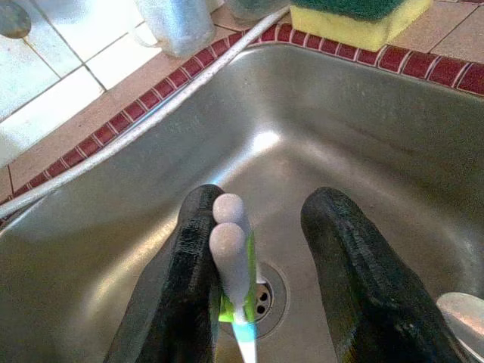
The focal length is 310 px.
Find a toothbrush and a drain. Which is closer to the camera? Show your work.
Toothbrush: at (228, 236), depth ≈ 7.1 cm
Drain: at (271, 294), depth ≈ 31.6 cm
Compare the depths: 7.1 < 31.6
Closer to the camera: toothbrush
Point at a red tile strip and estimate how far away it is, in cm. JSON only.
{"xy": [449, 72], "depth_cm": 20.1}
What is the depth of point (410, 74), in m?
0.218
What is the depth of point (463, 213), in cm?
26.8
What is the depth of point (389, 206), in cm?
31.6
